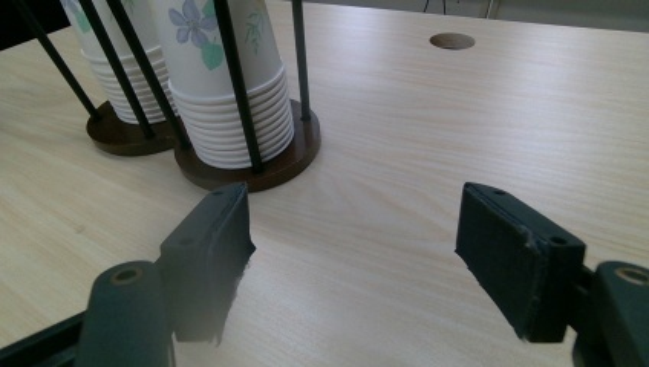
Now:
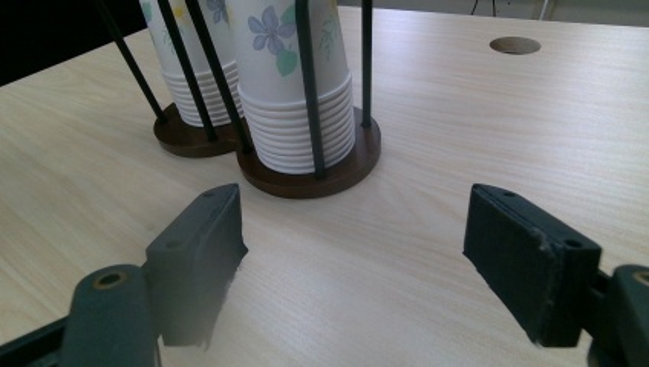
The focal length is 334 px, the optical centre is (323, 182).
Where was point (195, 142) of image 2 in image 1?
[131, 140]
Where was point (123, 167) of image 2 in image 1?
[51, 168]
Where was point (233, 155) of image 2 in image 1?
[171, 152]
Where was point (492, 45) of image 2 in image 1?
[432, 40]
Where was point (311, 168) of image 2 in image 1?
[248, 163]
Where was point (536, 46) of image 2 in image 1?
[471, 42]
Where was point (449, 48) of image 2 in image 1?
[391, 43]
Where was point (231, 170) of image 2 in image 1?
[170, 167]
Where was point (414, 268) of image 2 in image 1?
[346, 256]
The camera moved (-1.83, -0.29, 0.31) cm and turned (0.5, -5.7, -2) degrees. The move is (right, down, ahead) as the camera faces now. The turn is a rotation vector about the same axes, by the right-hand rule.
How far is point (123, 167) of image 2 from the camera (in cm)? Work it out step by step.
Match in image 1: (51, 168)
Lens distortion: small
Without the rotation = (51, 168) rotated by (-0.5, 5.7, 2) degrees = (103, 164)
Shift in x = 103 − 123 = -20 px
Pixels from centre = 103 − 323 = -220 px
Depth = (focal length × move right − pixels from centre × move ahead) / shift = (334 × (-1.83) − (-220) × 0.31) / (-20) = (-611.22 − (-68.2)) / (-20) = -543.02 / (-20) = 27.2 cm
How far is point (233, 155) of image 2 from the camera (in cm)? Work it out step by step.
Match in image 1: (171, 152)
Lens distortion: small
Without the rotation = (171, 152) rotated by (-0.5, 5.7, 2) degrees = (211, 152)
Shift in x = 211 − 233 = -22 px
Pixels from centre = 211 − 323 = -112 px
Depth = (focal length × move right − pixels from centre × move ahead) / shift = (334 × (-1.83) − (-112) × 0.31) / (-22) = (-611.22 − (-34.72)) / (-22) = -576.5 / (-22) = 26.2 cm
